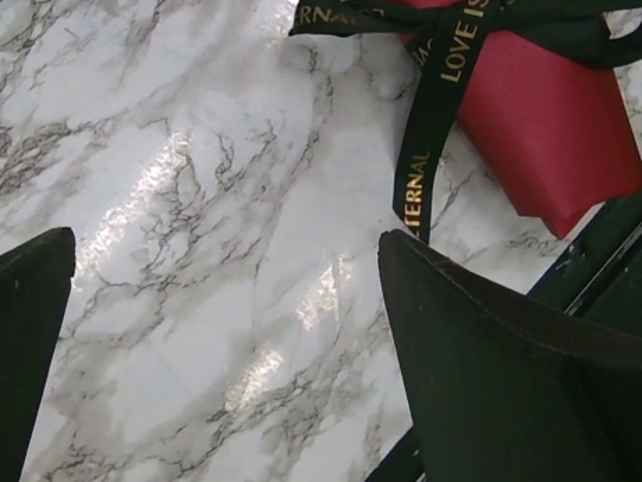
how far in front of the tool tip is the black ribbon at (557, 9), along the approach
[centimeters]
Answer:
15.7 centimeters
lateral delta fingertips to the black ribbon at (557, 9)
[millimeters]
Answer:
right: 163 millimeters
